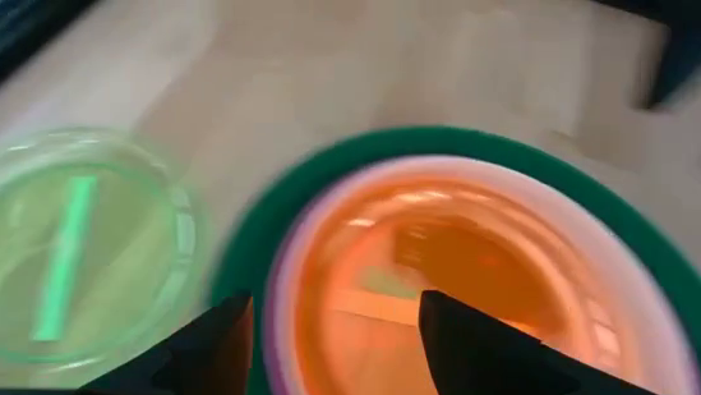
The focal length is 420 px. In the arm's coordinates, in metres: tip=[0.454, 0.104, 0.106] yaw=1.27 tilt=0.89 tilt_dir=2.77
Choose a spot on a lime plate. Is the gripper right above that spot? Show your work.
Lime plate: at (58, 256)
Spot straight below the gripper: (305, 373)
Offset right in the picture ≈ -0.135 m
Offset up in the picture ≈ 0.066 m
Picture right, in the arm's axes = (cos(yaw), sin(yaw)) = (cos(1.27), sin(1.27)) = (0.296, 0.955)
Picture up, in the arm's axes = (-sin(yaw), cos(yaw)) = (-0.955, 0.296)
Move = offset right · picture right + offset up · picture up = -0.135 · (0.296, 0.955) + 0.066 · (-0.955, 0.296) = (-0.103, -0.109) m
Target = tip + move = (0.454, 0.104) + (-0.103, -0.109) = (0.351, -0.005) m
Distance to move = √((-0.103)² + (-0.109)²) = 0.150 m
Lined up (within 0.02 m)? 0.150 ≥ 0.02, so no
